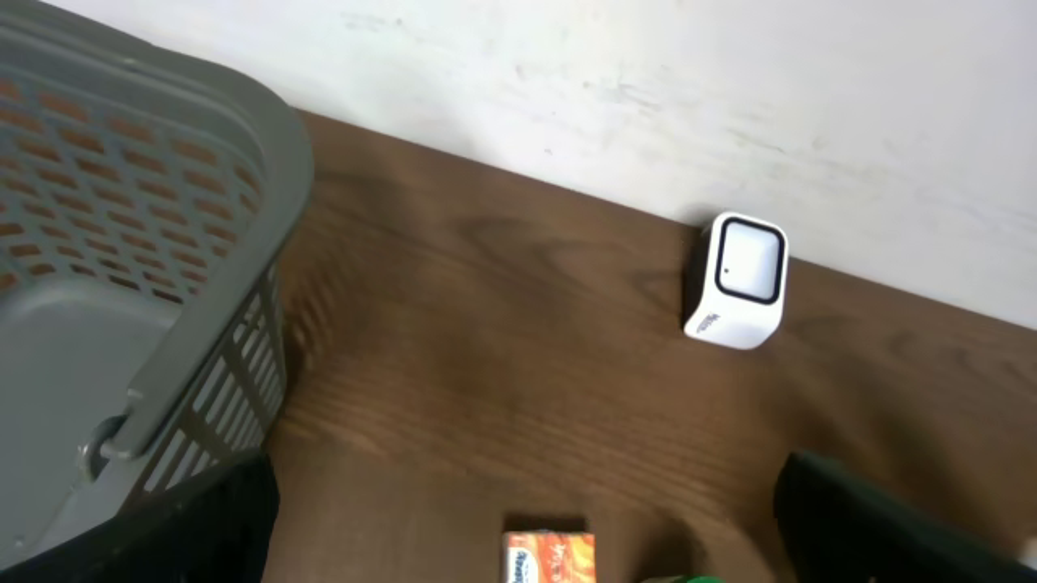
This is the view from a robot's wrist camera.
**Compare the basket at (132, 277) with the scanner at (744, 284): which one is closer to the camera?
[a] the scanner
[b] the basket**
[b]

**Is the scanner at (744, 284) small enough across to fit a 7 cm opening?
[a] Yes
[b] No**
[b]

**how long the scanner at (744, 284) in real life
[a] 23.0 cm
[b] 14.2 cm
[c] 37.3 cm
[d] 8.8 cm**
[b]

